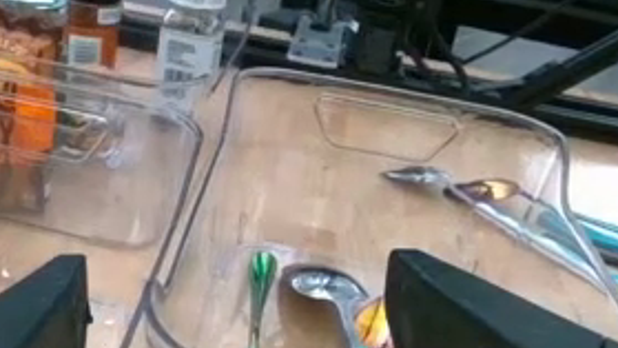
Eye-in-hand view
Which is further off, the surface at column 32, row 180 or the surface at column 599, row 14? The surface at column 599, row 14
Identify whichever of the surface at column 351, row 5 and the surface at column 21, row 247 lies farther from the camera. The surface at column 351, row 5
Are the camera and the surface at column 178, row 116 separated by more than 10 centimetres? Yes
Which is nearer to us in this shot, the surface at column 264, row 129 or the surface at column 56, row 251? The surface at column 56, row 251
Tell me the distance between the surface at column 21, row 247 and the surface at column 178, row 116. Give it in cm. 11.7 centimetres
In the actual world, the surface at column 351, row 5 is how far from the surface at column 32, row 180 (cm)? 42.3 centimetres
